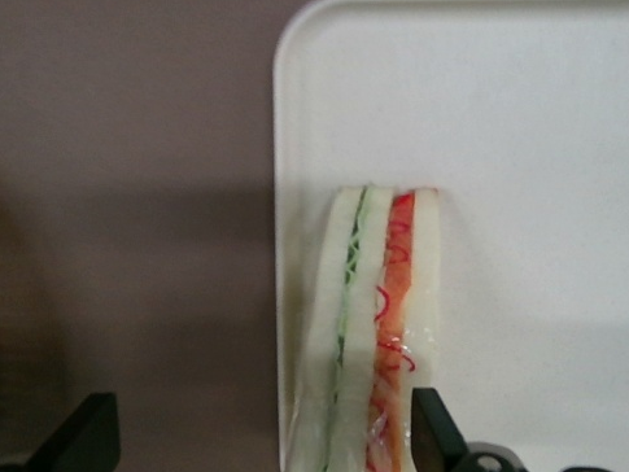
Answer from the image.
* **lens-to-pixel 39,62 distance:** 259 mm
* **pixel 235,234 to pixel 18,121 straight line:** 129 mm
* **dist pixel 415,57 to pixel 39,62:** 189 mm
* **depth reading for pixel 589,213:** 232 mm
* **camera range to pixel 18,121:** 267 mm
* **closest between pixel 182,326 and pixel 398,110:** Pixel 398,110
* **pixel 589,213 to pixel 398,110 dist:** 102 mm
